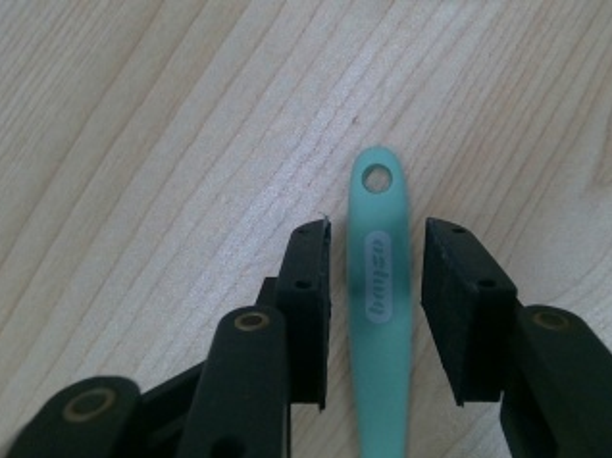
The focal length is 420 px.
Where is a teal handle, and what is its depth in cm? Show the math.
Pixel: (378, 258)
Opposite edges: (348, 305), (410, 303)
Apparent size = sqrt((410 - 348)**2 + (305 - 303)**2) = 62 px
Actual size ~ 1.7 cm
Distance = focal length * actual size / apparent size = 420 * 1.7 / 62 = 11.5 cm
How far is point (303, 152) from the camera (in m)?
0.12
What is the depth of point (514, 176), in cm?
11.6
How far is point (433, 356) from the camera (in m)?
0.12
